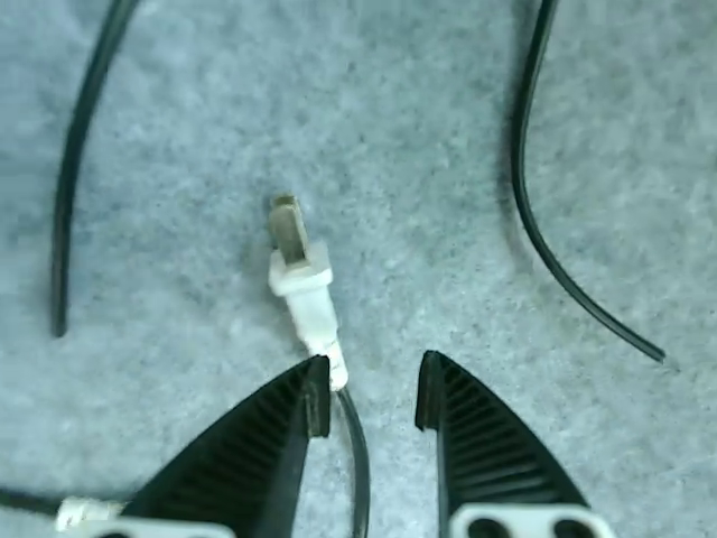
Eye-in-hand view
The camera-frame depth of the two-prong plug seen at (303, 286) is 0.150 m.
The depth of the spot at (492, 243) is 0.166 m.
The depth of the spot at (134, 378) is 0.160 m.
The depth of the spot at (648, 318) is 0.187 m.
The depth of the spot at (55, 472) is 0.166 m.
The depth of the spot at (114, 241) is 0.144 m.
